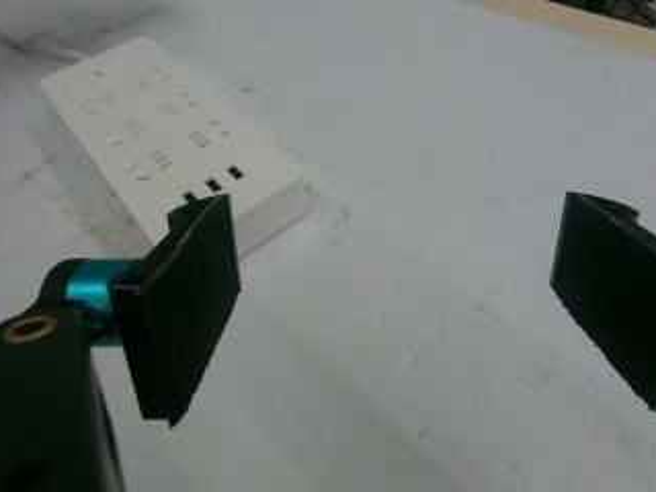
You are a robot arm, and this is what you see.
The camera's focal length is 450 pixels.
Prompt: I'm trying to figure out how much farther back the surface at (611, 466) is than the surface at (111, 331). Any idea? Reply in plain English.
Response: The distance from the camera to the surface at (611, 466) minus the distance to the surface at (111, 331) comes out to 0.084 meters.

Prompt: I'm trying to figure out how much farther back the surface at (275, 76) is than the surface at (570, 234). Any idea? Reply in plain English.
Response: The distance from the camera to the surface at (275, 76) minus the distance to the surface at (570, 234) comes out to 0.257 meters.

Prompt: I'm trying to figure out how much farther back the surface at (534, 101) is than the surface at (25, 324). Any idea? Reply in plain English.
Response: The distance from the camera to the surface at (534, 101) minus the distance to the surface at (25, 324) comes out to 0.230 meters.

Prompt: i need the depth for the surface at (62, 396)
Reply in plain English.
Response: Seen from the camera, the surface at (62, 396) lies at a depth of 0.058 meters.

